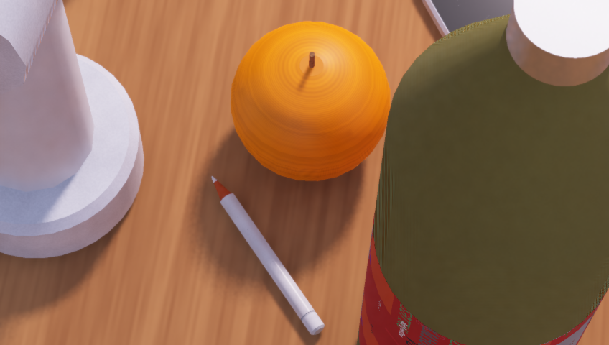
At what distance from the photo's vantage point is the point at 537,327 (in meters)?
0.504

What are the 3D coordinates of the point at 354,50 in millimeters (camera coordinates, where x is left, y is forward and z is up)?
(-22, 678, 55)

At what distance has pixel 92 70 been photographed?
0.703 meters

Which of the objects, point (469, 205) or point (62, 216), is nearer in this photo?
point (469, 205)

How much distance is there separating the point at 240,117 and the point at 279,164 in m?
0.027

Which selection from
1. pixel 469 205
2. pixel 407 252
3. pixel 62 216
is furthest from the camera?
pixel 62 216

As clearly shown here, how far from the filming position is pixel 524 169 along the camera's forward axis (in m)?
0.431

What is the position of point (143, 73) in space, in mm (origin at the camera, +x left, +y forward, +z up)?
(79, 743, 49)

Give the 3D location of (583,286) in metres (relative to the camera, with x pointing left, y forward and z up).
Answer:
(-0.088, 0.479, -0.036)

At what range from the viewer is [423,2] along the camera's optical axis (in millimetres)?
759

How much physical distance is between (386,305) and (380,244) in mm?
35

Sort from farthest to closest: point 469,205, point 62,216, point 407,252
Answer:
point 62,216
point 407,252
point 469,205

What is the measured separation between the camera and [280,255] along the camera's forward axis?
70.3 cm

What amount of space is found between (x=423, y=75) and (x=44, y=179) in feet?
0.846

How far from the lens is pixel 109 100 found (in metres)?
0.697

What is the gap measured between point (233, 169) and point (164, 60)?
0.069m

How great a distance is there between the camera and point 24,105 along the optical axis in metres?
0.605

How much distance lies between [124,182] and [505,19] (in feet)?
0.943

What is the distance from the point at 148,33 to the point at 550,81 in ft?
1.236

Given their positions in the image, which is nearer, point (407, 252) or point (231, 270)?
point (407, 252)

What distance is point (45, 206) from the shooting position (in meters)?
0.674

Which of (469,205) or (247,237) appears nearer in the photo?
(469,205)

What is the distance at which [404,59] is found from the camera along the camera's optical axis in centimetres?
74.8
